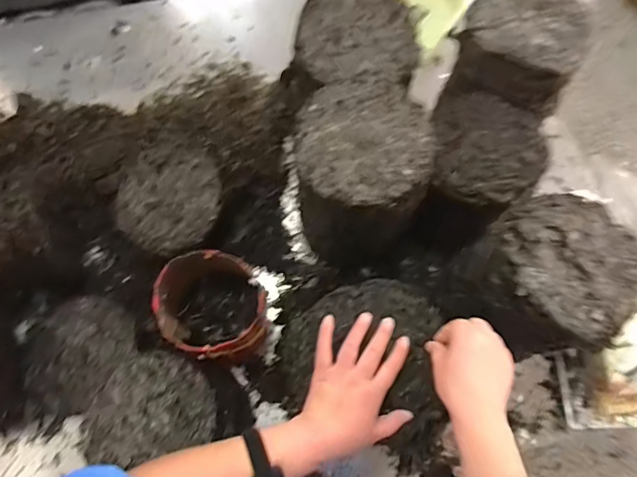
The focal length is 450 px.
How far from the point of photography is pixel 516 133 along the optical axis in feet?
2.43

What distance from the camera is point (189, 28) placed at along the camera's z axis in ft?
3.54

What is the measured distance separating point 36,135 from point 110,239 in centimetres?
27.0

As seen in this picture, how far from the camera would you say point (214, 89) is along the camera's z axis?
102.8cm

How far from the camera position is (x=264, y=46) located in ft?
3.79

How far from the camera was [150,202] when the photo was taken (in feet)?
2.74

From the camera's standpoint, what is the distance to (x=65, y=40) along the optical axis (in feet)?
3.44

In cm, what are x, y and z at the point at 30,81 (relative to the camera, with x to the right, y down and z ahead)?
(-63.1, -34.4, 99.5)

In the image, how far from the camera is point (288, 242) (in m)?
0.92

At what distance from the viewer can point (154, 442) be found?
651 mm

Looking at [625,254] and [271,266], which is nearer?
[625,254]

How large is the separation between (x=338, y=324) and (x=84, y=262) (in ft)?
1.89

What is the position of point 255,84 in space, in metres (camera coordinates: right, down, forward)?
(-0.144, -0.352, 1.040)

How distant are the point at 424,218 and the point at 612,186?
1.08 metres

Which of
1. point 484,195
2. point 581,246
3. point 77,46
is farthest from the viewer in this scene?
point 77,46

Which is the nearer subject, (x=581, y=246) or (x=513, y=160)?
(x=581, y=246)

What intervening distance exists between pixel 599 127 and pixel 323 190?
1.65m

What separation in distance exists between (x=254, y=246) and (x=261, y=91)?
1.224ft

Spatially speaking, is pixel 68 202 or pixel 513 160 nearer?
pixel 513 160

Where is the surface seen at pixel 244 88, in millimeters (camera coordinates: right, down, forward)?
(-168, -342, 1032)

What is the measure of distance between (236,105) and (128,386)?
62.7 cm

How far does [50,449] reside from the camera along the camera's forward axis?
77.3cm

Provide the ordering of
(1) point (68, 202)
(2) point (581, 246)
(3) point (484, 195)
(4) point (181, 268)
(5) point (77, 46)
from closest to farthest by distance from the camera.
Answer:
(2) point (581, 246) < (3) point (484, 195) < (4) point (181, 268) < (1) point (68, 202) < (5) point (77, 46)
